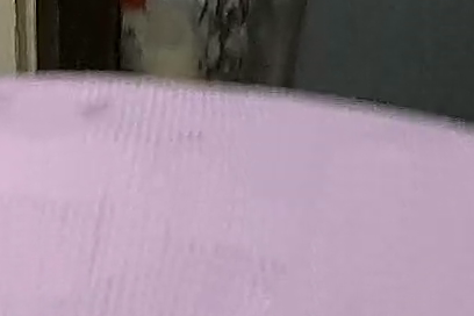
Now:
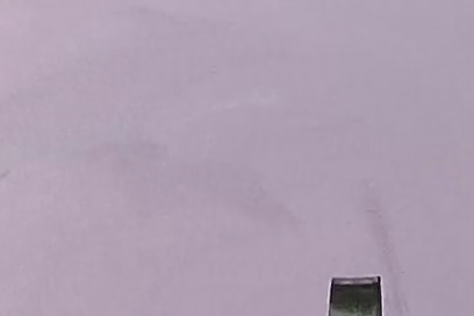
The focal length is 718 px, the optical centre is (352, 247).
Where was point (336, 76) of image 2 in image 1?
[326, 286]
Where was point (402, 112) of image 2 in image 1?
[380, 312]
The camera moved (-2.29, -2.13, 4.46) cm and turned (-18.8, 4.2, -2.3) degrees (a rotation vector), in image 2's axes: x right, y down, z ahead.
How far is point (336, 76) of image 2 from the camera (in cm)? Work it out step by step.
Same point in image 1: (326, 286)
Lens distortion: small
Corrected for the turn = (326, 286) rotated by (18.8, -4.2, 2.3) degrees = (274, 43)
Shift in x = 274 - 336 = -62 px
Pixels from centre = 274 - 352 = -78 px
Depth = (focal length * move right - pixels from centre * move ahead) / shift = (718 * (-2.29) - (-78) * 4.46) / (-62) = (-1644.22 - (-347.88)) / (-62) = -1296.34 / (-62) = 20.9 cm
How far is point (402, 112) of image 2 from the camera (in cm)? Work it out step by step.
Same point in image 1: (380, 312)
Lens distortion: small
Corrected for the turn = (380, 312) rotated by (18.8, -4.2, 2.3) degrees = (329, 73)
Shift in x = 329 - 402 = -73 px
Pixels from centre = 329 - 352 = -23 px
Depth = (focal length * move right - pixels from centre * move ahead) / shift = (718 * (-2.29) - (-23) * 4.46) / (-73) = (-1644.22 - (-102.58)) / (-73) = -1541.64 / (-73) = 21.1 cm
